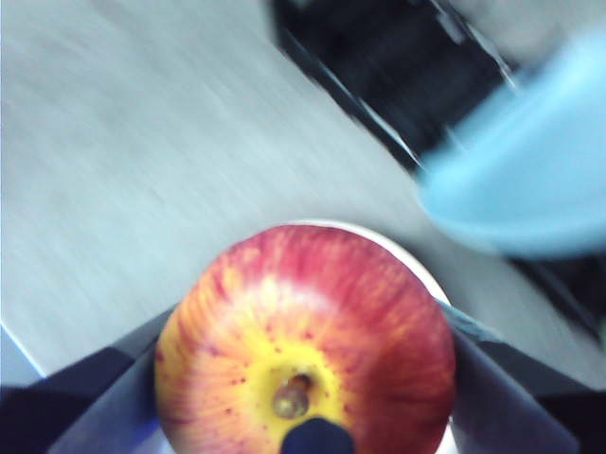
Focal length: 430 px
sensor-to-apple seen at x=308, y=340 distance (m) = 0.082
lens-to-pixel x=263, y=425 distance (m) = 0.083
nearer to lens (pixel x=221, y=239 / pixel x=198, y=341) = pixel x=198, y=341
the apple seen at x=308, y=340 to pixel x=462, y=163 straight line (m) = 0.243
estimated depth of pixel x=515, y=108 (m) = 0.305
